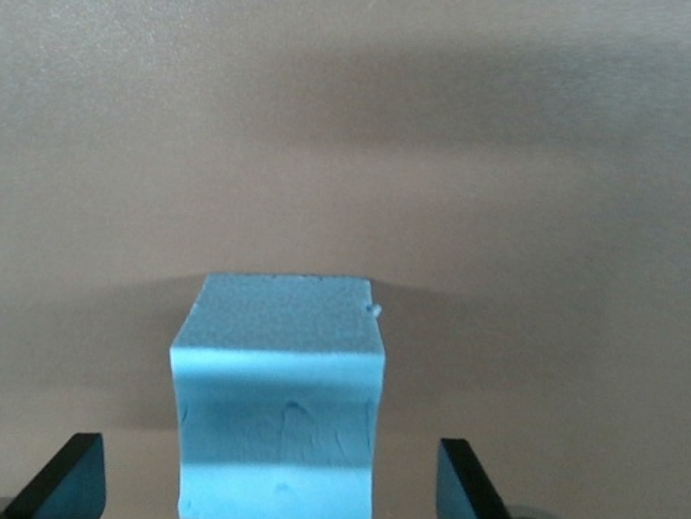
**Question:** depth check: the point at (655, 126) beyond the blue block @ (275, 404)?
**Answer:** Yes.

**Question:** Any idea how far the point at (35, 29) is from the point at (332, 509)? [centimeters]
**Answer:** 17 centimeters.

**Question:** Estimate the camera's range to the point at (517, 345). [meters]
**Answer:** 0.21 meters.

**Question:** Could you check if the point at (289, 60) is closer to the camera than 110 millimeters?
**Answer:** No.

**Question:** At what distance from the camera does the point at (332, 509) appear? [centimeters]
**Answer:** 16 centimeters.

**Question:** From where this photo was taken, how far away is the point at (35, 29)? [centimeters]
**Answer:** 17 centimeters.

